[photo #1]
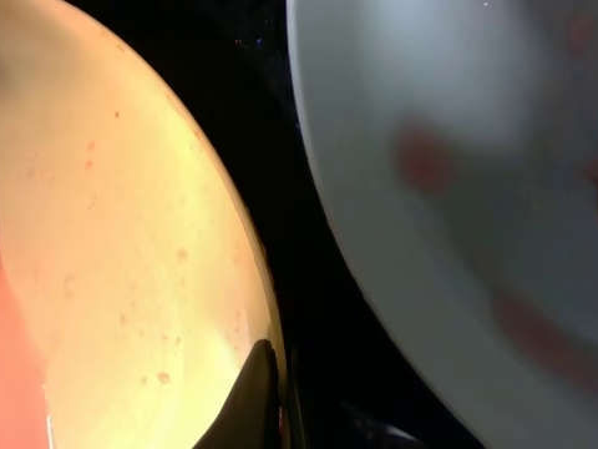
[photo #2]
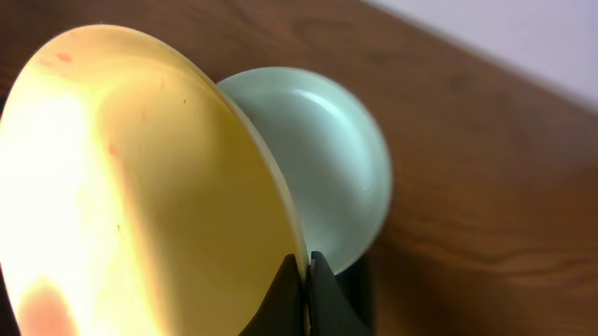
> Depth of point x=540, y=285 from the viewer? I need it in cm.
roughly 37.1cm
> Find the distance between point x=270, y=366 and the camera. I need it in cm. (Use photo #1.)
roughly 7.9cm
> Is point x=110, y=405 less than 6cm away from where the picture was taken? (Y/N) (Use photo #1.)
N
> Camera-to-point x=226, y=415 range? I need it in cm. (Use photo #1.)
roughly 6.4cm
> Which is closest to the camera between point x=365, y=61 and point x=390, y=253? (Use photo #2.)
point x=390, y=253
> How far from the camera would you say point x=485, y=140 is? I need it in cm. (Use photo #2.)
roughly 42.9cm
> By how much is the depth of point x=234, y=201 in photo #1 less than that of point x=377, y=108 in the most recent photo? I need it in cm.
28.1cm
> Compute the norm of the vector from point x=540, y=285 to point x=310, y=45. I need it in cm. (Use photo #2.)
roughly 41.1cm
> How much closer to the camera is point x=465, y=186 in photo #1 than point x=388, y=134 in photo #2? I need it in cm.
29.1cm
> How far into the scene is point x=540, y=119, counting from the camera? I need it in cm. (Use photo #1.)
roughly 7.1cm
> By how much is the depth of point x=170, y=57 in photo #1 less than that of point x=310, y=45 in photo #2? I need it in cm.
27.8cm
